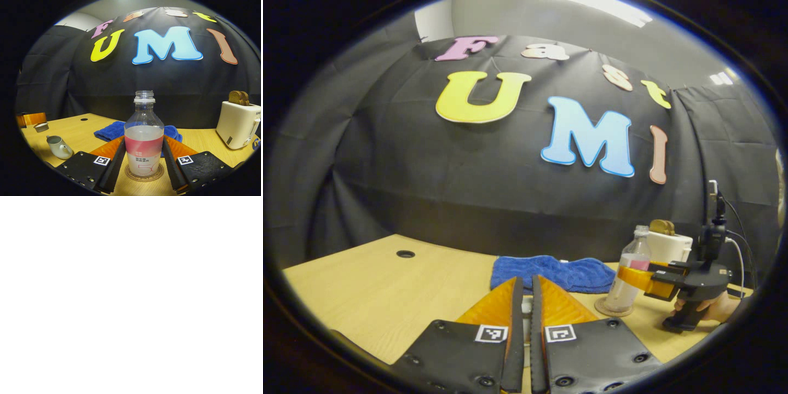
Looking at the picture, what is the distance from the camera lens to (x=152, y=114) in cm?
11.1

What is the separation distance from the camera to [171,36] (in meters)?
0.29

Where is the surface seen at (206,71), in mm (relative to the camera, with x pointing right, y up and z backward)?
(304, 132, -242)

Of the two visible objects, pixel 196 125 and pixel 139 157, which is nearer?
pixel 139 157

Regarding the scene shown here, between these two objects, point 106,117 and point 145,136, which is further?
point 106,117

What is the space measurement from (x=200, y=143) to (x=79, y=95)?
0.90 m

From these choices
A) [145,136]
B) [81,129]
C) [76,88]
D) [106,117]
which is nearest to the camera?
[145,136]

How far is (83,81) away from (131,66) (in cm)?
44.3

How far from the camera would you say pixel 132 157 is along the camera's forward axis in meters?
0.10

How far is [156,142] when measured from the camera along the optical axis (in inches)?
3.72

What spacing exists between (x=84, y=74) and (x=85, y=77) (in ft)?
0.15

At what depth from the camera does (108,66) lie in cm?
48.7

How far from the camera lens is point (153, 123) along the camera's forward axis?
0.339 feet

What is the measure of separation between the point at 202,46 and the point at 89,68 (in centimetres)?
73.2

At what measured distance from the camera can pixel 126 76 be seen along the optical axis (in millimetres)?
431

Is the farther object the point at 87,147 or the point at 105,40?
the point at 105,40

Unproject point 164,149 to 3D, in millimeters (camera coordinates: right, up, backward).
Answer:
(46, -86, -99)

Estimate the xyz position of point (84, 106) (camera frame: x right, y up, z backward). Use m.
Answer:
(-0.405, -0.078, -0.690)

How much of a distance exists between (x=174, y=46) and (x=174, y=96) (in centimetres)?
26.5

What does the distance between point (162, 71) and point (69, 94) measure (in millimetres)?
947

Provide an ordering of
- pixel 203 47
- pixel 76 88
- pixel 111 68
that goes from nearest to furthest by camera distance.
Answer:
pixel 203 47, pixel 111 68, pixel 76 88

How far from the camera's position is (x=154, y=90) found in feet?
1.21

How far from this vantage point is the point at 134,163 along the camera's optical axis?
0.10m
